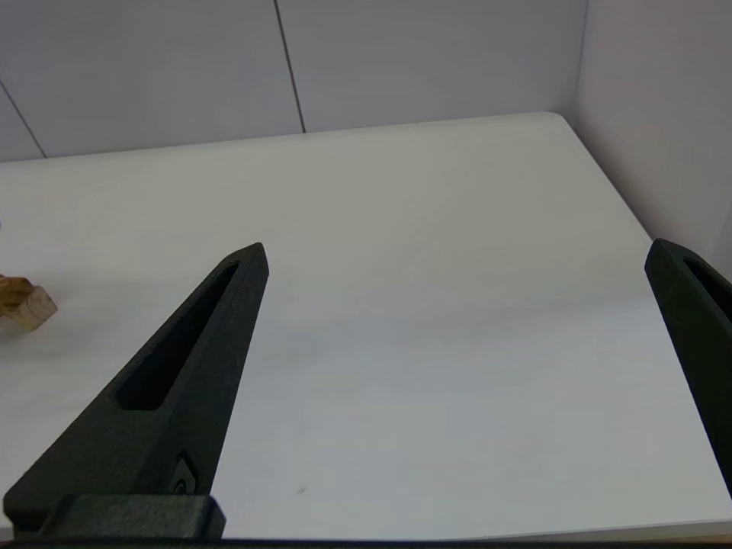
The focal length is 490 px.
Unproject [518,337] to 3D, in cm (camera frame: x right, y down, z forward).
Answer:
(11.2, 4.6, 35.1)

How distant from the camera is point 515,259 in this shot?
1.389 feet

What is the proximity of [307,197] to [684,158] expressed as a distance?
14.61 inches

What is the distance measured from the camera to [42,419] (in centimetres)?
35.5

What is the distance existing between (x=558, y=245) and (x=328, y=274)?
0.21 meters

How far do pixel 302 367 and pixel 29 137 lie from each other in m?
0.63

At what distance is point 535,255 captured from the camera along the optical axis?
16.75 inches

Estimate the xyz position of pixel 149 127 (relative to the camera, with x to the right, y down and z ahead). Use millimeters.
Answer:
(-301, -206, 719)

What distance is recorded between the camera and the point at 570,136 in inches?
23.72

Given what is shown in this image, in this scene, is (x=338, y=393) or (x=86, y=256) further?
(x=86, y=256)

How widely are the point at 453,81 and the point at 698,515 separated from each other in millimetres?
571

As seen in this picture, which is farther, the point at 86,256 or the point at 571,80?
the point at 571,80

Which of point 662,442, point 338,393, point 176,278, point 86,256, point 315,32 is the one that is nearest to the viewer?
point 662,442

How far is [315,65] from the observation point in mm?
654

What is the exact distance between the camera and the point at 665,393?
294mm

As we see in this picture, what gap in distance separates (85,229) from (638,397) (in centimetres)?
56.6

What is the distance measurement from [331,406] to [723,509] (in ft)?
0.75

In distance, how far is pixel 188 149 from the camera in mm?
719

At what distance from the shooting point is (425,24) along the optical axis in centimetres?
61.4

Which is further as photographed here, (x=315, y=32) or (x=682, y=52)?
(x=315, y=32)

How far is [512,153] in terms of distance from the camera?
0.59m

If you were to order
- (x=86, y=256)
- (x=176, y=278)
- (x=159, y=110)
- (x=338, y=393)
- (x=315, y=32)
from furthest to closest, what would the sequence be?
1. (x=159, y=110)
2. (x=315, y=32)
3. (x=86, y=256)
4. (x=176, y=278)
5. (x=338, y=393)

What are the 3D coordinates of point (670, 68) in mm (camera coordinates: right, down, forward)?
(256, -174, 391)
